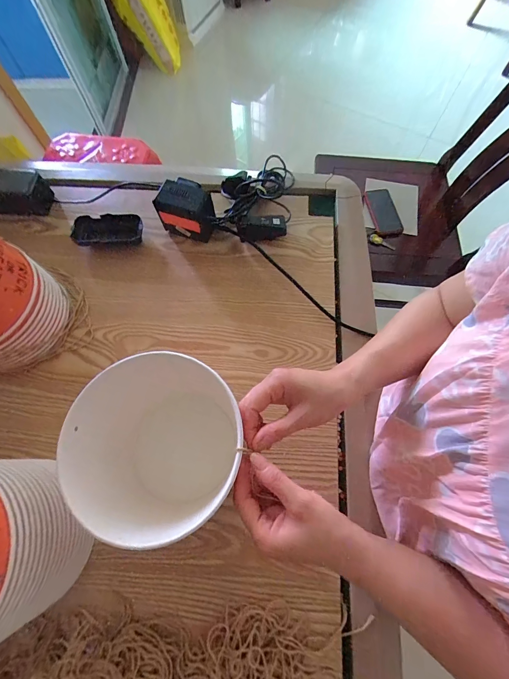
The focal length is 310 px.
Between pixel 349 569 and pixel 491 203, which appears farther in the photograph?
pixel 491 203

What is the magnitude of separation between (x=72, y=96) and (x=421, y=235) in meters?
1.90

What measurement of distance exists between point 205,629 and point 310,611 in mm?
114

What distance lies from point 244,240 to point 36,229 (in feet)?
1.19

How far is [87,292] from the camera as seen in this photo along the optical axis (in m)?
0.48

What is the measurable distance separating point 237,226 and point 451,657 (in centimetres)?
53.2

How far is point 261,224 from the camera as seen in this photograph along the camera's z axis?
0.49m

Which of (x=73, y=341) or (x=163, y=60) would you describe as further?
(x=163, y=60)

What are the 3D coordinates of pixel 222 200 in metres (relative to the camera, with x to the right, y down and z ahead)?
(-0.056, -0.243, 0.541)

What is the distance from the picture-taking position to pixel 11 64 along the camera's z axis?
1.79 metres

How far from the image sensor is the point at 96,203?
54.7cm

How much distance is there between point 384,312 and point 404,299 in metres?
0.08

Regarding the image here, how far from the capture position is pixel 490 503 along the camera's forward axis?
0.803 ft

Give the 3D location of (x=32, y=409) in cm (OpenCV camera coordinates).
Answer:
(-30.3, 9.5, 42.2)

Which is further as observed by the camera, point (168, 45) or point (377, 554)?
point (168, 45)

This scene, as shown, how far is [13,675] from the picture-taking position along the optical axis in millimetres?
310

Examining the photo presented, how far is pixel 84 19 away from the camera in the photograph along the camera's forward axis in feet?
5.23

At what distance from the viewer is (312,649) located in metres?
0.32

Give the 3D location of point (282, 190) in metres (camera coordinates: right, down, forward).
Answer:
(0.050, -0.263, 0.546)

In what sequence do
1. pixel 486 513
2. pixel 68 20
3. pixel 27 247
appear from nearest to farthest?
pixel 486 513 → pixel 27 247 → pixel 68 20

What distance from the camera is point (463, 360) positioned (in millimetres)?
276

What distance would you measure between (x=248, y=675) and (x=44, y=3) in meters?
2.23

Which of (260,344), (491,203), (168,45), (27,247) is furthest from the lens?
(168,45)
